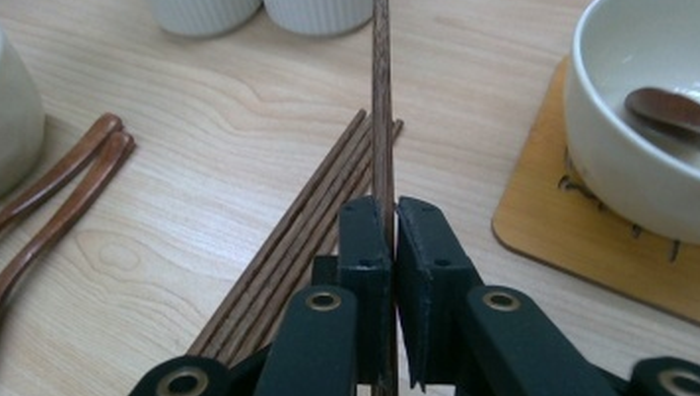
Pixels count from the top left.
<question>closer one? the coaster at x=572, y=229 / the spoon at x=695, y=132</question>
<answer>The spoon.</answer>
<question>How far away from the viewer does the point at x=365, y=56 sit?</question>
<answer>Approximately 0.274 metres.</answer>
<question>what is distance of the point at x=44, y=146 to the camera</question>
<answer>Approximately 0.261 metres.</answer>
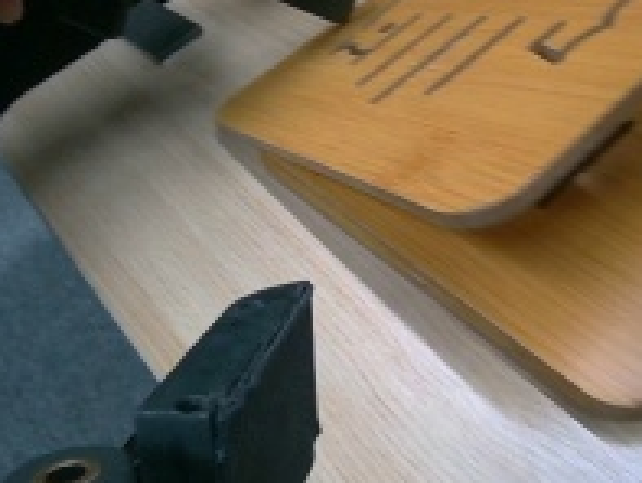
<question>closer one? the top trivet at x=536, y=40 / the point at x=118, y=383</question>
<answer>The top trivet at x=536, y=40.</answer>
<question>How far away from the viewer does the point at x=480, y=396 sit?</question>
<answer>Approximately 0.142 metres.</answer>
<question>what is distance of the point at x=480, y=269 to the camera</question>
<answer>Approximately 0.154 metres.</answer>
